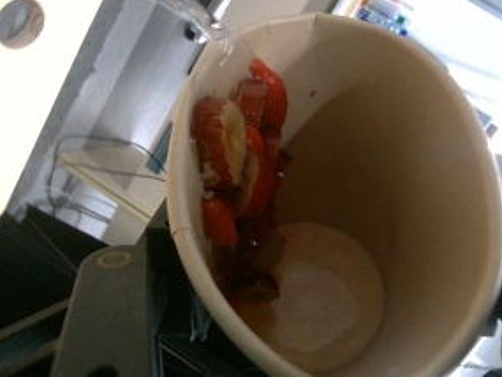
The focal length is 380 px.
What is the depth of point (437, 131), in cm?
9.5
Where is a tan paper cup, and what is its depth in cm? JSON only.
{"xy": [391, 180], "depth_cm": 12.9}
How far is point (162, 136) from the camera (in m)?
1.49
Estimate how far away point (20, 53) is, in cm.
35.7
